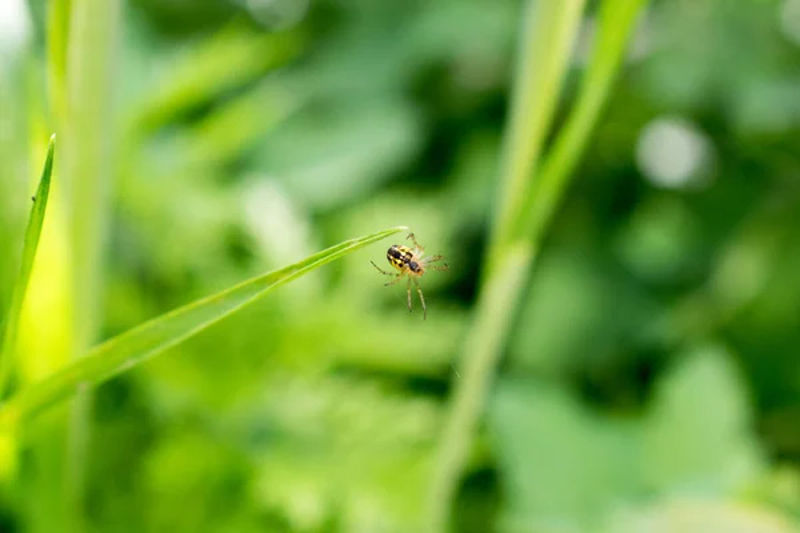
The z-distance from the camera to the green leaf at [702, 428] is 0.316 m.
